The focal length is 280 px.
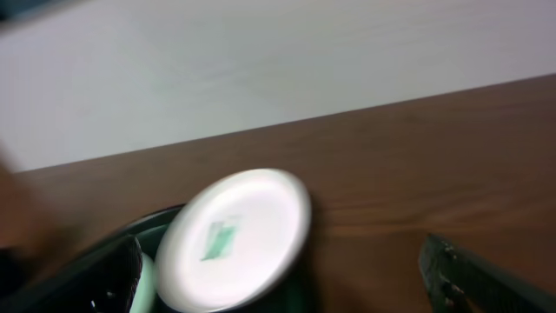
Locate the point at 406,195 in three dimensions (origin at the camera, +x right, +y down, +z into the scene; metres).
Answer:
(0.158, 0.048, 0.340)

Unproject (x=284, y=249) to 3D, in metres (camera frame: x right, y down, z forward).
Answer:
(0.010, 0.103, 0.310)

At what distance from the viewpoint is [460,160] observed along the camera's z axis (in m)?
0.363

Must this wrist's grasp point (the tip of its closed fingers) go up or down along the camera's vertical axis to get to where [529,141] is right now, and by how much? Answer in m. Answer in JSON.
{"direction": "up", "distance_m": 0.053}

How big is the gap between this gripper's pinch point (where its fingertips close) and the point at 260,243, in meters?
0.248

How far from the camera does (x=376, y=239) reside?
0.978ft

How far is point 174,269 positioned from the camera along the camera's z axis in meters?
0.325

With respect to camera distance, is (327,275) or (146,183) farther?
(146,183)

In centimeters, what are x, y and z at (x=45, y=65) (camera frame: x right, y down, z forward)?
(-55.6, -21.7, 67.5)

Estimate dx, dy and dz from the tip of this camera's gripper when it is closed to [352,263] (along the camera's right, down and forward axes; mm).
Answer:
(77, 74, 187)

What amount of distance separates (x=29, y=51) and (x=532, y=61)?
3.434 feet

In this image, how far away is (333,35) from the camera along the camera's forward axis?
522 millimetres

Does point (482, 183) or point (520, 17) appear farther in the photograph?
point (520, 17)

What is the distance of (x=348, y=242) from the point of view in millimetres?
305

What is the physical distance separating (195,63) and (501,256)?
0.588 m

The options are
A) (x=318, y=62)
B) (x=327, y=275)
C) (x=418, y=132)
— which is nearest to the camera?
(x=327, y=275)

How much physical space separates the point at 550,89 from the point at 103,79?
2.871ft

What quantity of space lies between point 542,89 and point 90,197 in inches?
33.46

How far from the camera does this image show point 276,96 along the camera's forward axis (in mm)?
607

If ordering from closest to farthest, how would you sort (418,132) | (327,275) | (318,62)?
(327,275) → (418,132) → (318,62)

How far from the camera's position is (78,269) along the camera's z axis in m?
0.069

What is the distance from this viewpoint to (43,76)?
0.693m

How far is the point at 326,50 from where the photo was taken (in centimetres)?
53.8

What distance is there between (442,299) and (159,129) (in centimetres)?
72.5

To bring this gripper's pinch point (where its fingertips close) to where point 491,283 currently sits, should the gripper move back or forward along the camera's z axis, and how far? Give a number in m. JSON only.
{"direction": "back", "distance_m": 0.030}

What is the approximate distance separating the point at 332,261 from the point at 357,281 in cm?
3.4
